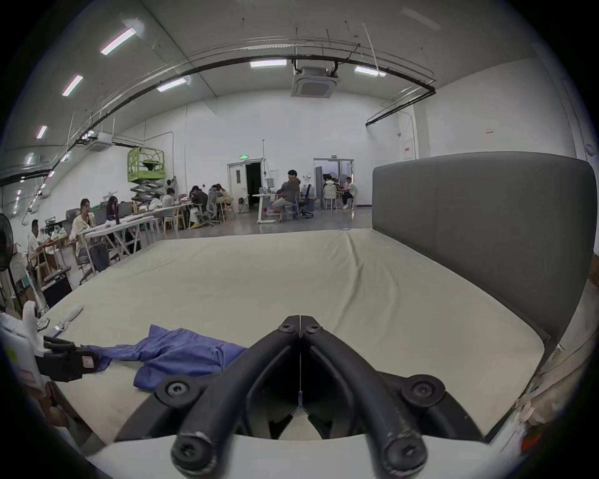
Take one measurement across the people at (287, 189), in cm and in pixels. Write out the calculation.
Physical span ~ 109.8 cm
Endpoints: (279, 210), (296, 171)
Apparent span = sqrt((296 - 279)**2 + (210 - 171)**2) = 43 px
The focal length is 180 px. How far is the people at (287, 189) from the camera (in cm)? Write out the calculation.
Depth = focal length * physical span / apparent span = 180 * 109.8 / 43 = 459.6 cm
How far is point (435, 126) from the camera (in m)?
4.810
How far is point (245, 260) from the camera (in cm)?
86.0
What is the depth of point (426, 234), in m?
0.756
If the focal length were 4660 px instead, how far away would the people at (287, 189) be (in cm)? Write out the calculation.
Depth = focal length * physical span / apparent span = 4660 * 109.8 / 43 = 11899.3 cm
